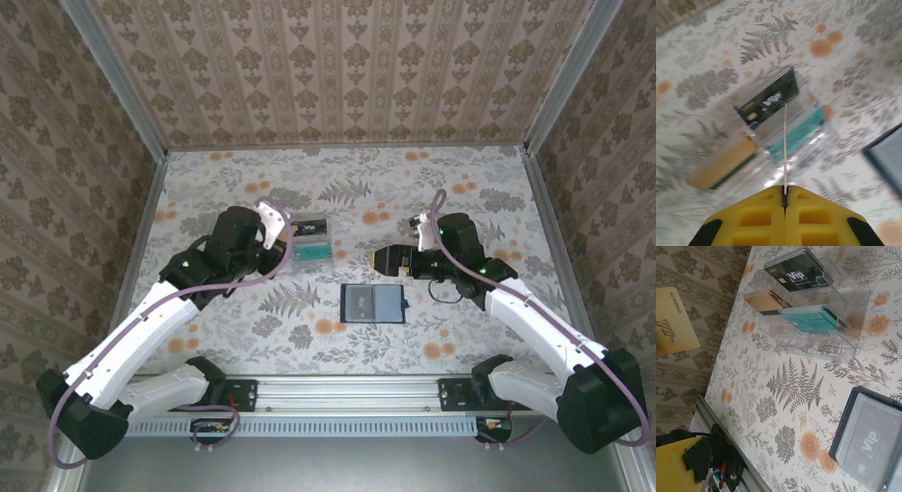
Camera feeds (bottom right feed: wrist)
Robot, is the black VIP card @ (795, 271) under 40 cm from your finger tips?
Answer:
Yes.
